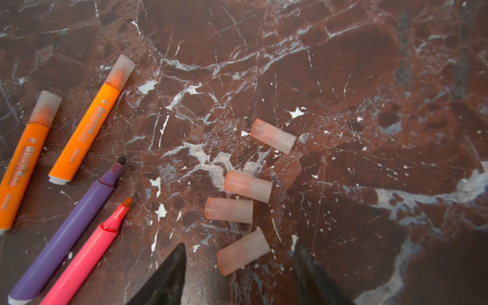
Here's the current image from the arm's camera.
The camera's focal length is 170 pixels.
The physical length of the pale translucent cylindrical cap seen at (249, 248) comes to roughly 4.0 cm.
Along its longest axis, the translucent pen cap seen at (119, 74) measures 3.4 cm.
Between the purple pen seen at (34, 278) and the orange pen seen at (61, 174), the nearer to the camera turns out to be the purple pen.
